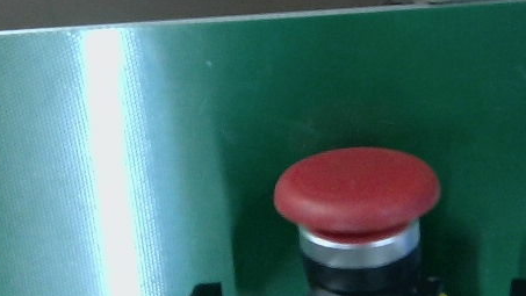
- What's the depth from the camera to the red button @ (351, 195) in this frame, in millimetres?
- The depth is 125 millimetres.
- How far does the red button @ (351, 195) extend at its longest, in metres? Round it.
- Looks like 0.04 metres.
